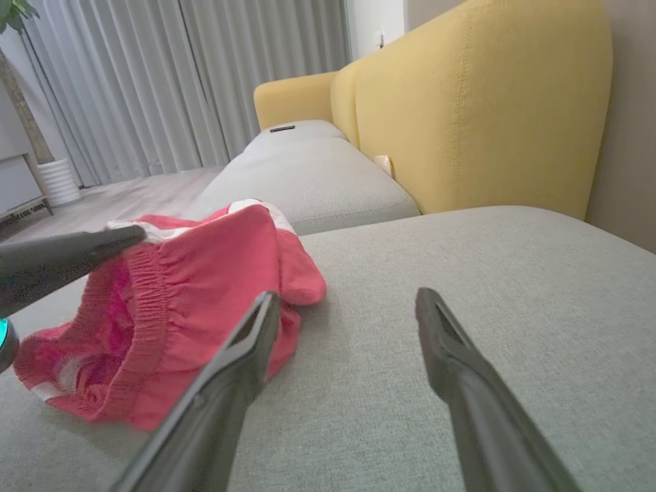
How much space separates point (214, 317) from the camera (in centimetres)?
22.2

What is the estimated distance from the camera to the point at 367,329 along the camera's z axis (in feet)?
0.90

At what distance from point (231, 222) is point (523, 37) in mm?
572

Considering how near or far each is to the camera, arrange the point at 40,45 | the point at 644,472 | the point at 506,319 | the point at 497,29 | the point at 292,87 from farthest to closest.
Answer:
the point at 40,45
the point at 292,87
the point at 497,29
the point at 506,319
the point at 644,472

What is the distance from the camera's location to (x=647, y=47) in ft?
1.70

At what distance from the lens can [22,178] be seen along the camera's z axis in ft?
8.45

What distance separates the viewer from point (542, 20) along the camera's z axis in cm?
53.3

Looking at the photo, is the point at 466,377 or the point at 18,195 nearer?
the point at 466,377

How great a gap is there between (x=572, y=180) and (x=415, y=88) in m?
0.37

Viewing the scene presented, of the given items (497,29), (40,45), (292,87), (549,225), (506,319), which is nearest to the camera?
(506,319)

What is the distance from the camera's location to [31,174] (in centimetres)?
267.5

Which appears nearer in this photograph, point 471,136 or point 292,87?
point 471,136

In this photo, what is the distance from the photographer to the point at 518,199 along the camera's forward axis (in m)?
0.64

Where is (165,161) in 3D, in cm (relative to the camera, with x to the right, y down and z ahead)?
(-176.1, -91.1, 380.3)

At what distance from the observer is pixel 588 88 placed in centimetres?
56.5

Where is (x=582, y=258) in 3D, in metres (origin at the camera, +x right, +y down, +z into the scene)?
(0.264, 0.013, 0.333)

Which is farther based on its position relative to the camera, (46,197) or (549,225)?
(46,197)

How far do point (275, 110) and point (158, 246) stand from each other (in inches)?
113.46

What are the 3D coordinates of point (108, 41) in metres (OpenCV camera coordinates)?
(-2.076, -1.935, 3.339)

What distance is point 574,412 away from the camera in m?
0.19

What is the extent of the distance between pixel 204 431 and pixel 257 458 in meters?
0.16

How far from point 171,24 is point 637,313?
13.534 ft

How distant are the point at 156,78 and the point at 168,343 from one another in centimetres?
403.3
